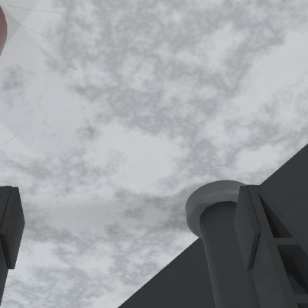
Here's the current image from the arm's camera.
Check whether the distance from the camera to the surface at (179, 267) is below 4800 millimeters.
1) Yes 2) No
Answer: 1
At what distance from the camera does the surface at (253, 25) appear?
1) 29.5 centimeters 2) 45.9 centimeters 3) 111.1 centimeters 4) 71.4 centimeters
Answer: 2
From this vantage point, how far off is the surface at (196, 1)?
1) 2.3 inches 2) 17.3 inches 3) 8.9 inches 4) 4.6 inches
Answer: 2
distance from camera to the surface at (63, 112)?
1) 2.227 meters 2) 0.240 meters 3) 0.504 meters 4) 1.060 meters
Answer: 3
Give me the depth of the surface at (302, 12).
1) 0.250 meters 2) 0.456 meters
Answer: 2
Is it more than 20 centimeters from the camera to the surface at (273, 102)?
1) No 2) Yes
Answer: 2
